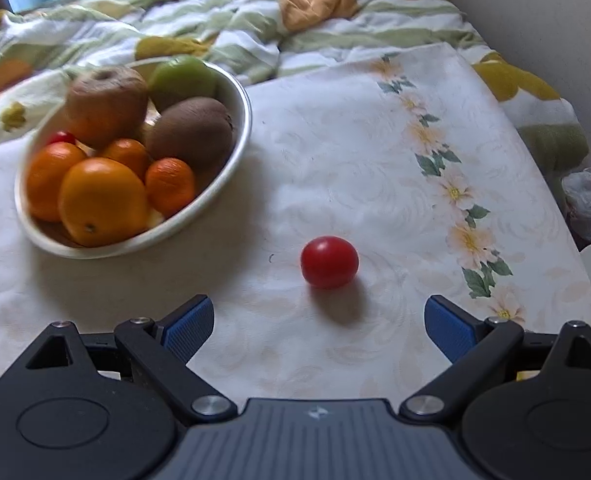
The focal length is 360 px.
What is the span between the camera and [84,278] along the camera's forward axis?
0.21m

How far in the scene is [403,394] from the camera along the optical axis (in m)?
0.18

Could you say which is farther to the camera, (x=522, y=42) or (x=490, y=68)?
(x=522, y=42)

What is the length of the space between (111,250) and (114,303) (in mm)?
41

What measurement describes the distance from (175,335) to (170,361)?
24 millimetres

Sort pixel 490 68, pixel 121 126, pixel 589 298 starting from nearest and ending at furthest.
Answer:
1. pixel 589 298
2. pixel 121 126
3. pixel 490 68

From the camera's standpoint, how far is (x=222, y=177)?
209 mm

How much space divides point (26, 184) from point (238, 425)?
24.3 centimetres

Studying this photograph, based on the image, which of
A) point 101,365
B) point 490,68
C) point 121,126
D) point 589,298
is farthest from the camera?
point 490,68

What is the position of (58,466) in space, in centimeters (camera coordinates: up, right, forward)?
(-3.5, -3.6, 3.8)

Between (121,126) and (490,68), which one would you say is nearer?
(121,126)

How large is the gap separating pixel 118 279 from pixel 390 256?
174 millimetres

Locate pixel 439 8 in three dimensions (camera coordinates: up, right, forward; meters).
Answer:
(0.563, 0.346, 0.705)

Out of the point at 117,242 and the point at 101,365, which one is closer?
the point at 101,365

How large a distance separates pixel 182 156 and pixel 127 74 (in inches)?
3.43

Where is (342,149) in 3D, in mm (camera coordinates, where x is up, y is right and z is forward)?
(68, 35, 265)

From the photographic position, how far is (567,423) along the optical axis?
4.3 cm

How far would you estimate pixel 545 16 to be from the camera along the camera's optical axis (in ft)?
1.88

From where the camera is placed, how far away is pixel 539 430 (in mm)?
44

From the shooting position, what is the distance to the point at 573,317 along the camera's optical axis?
18.3 cm

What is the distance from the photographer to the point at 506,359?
7.2 cm

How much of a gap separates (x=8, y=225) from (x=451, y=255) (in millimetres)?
345

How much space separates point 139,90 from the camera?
233mm
